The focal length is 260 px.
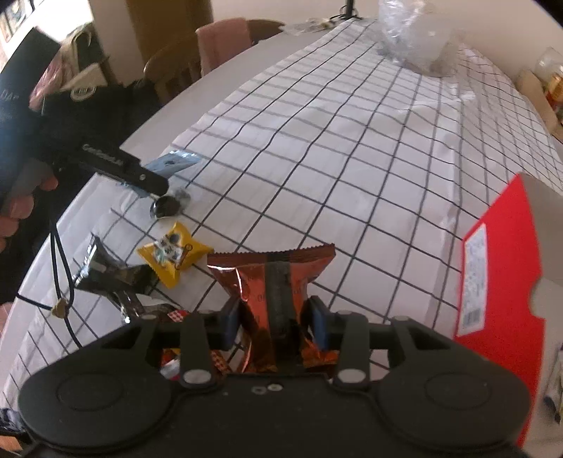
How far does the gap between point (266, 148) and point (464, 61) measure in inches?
27.34

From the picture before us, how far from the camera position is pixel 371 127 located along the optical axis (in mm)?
318

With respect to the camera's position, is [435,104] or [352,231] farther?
[435,104]

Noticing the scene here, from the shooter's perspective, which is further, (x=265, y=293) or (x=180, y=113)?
(x=180, y=113)

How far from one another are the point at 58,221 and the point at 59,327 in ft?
0.511

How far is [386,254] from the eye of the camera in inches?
8.96

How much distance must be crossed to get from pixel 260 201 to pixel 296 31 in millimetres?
620

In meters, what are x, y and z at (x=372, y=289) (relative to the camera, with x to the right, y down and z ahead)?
(0.082, 0.042, 0.212)

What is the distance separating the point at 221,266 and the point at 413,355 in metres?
0.098

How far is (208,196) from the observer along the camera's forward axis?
0.883ft

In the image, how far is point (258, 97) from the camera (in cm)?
36.4

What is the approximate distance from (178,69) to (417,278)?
28.93 inches

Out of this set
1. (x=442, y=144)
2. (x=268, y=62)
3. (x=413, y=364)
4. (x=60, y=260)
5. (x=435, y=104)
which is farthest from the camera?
(x=268, y=62)

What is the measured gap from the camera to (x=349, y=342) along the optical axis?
0.072m

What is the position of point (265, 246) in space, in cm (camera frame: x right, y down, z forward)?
(-1.0, 0.6, 23.7)

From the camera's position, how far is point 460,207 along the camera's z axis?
247mm

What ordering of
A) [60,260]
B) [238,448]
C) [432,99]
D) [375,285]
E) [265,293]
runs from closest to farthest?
1. [238,448]
2. [265,293]
3. [375,285]
4. [60,260]
5. [432,99]

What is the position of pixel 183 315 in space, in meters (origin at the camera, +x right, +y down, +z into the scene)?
(-0.072, 0.057, 0.186)

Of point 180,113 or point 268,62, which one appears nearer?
point 180,113

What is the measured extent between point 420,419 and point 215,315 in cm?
8.1

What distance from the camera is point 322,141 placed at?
11.96 inches

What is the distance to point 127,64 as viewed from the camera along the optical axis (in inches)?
55.38

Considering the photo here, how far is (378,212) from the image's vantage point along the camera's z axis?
249mm
